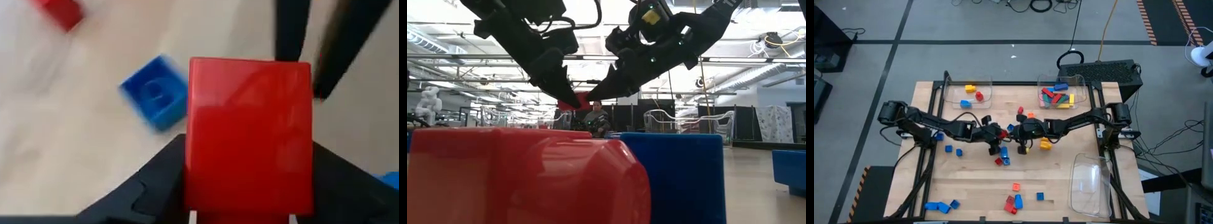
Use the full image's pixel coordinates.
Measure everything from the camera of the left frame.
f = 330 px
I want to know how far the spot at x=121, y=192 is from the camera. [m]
0.070 m
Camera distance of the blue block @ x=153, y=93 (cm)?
19.4 cm
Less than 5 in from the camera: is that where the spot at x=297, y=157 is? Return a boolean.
true
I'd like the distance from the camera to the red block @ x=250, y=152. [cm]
8.2 cm
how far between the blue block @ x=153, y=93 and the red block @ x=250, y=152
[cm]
12.0 cm
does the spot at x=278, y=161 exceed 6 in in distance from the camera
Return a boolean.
false
